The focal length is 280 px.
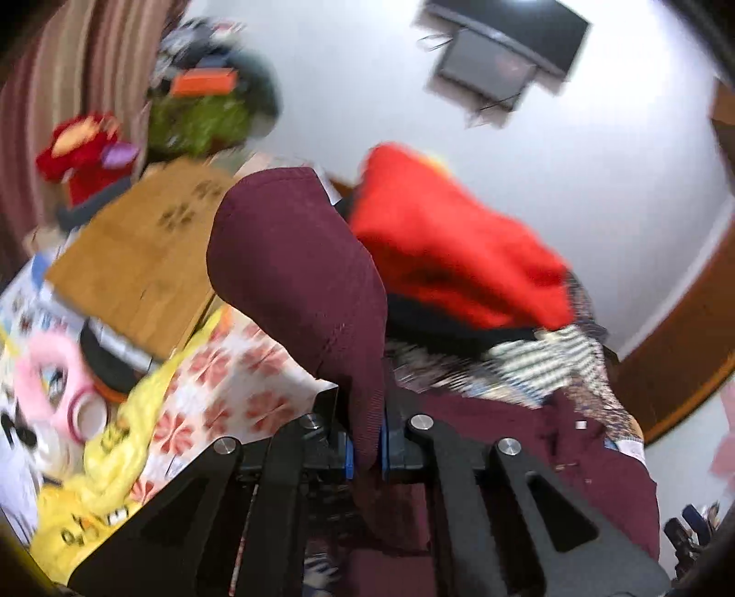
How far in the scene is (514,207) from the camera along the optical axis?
1264 millimetres

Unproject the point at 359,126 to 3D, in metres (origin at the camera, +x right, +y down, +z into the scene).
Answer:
(-0.045, -0.824, 1.188)

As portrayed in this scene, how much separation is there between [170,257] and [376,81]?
118.4 centimetres

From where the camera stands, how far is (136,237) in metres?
0.370

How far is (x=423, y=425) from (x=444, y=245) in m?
0.158

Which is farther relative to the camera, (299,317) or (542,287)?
(542,287)

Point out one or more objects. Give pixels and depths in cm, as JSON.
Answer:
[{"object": "red garment", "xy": [441, 248], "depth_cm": 20.4}, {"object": "brown cardboard sheet", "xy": [138, 257], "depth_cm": 35.3}]

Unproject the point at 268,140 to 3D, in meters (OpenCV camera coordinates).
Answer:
(-0.545, -0.852, 1.297)

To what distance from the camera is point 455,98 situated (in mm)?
1001

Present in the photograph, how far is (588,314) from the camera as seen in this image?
0.657 m

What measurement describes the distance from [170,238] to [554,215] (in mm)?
1600

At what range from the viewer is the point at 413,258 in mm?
206

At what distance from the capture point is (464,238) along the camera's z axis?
0.219 metres

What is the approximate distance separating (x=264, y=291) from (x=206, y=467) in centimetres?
5.1

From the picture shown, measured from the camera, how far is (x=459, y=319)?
241mm

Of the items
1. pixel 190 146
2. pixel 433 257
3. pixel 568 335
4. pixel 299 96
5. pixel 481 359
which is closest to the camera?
pixel 433 257

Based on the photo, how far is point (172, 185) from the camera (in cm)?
49.4

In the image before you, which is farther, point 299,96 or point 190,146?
point 299,96
